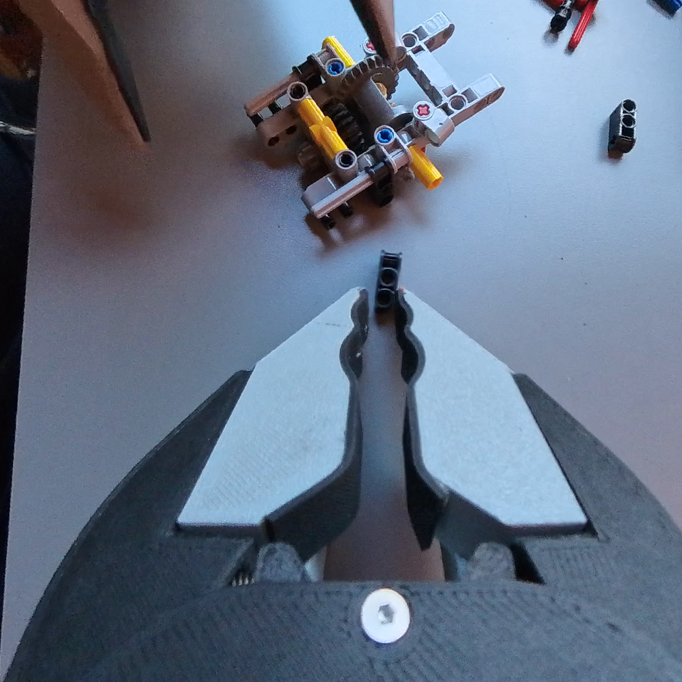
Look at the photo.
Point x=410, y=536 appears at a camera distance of fourteen centimetres.
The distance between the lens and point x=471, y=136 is seventeen centimetres.
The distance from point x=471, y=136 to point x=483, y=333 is nine centimetres.
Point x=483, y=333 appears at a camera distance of fifteen centimetres.
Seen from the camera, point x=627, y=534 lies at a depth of six centimetres.
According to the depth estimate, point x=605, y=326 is fifteen centimetres from the camera.
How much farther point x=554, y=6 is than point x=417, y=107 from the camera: four centimetres.
